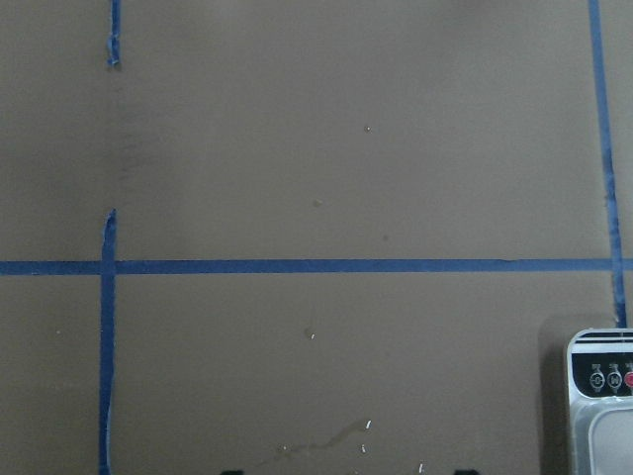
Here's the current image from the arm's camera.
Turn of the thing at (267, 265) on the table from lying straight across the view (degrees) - 0°
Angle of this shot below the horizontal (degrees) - 81°
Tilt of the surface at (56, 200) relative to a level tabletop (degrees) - 0°
